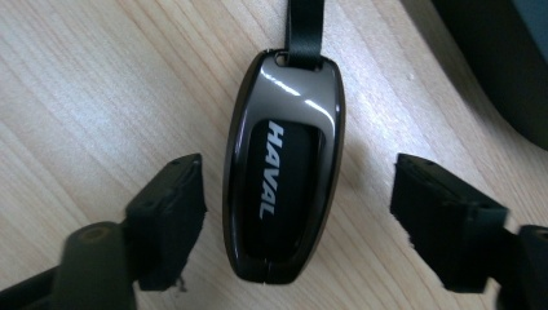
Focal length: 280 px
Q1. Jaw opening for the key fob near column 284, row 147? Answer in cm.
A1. Probably around 3.9 cm.

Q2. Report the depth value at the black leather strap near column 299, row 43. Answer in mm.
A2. Depth: 98 mm.

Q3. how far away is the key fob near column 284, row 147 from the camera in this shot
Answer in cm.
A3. 9.9 cm.

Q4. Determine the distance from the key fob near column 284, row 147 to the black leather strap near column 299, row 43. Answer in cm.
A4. I get 3.7 cm.

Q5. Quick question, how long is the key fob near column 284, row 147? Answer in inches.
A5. 3.1 in end to end.

